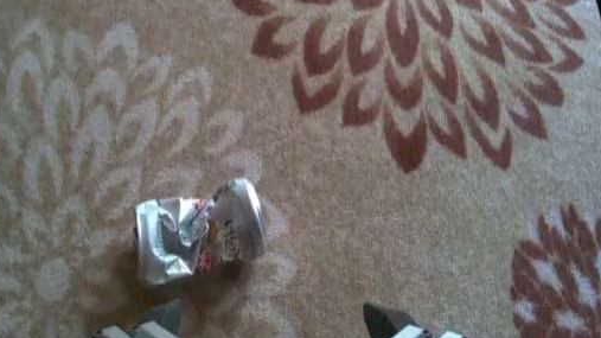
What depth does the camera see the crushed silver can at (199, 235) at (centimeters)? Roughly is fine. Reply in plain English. Measured from the camera, the crushed silver can at (199, 235) is 33 centimeters away.
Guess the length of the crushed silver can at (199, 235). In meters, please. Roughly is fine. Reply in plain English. The longest visible dimension of the crushed silver can at (199, 235) is 0.10 meters.
